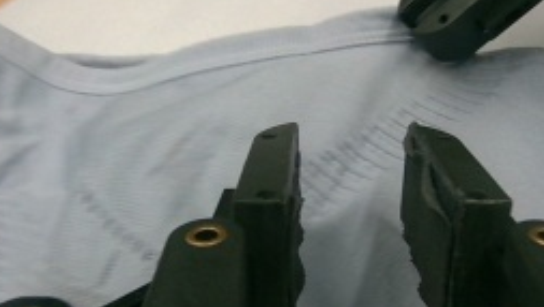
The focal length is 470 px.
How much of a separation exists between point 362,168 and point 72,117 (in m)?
0.125

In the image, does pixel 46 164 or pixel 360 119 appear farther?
pixel 46 164

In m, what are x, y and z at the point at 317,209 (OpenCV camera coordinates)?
(0.011, 0.014, 0.114)

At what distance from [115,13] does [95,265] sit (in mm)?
225

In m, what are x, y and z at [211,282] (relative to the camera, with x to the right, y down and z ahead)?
(-0.008, 0.017, 0.061)

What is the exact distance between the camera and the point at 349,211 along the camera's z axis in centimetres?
11.2

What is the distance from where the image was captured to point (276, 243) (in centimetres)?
7.5

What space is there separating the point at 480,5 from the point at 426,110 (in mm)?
36

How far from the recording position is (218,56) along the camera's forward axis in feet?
0.553

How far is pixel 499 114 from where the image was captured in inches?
5.67

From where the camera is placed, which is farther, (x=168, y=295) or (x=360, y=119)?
(x=360, y=119)

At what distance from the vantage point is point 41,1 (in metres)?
0.337

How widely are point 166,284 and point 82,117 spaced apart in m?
0.146

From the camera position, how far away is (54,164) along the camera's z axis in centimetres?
17.6

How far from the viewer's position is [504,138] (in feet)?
0.450

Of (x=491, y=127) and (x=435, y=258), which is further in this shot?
(x=491, y=127)

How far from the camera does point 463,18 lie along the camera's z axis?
14.2 cm

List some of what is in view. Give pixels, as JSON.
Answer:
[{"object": "fabric", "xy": [78, 172]}]
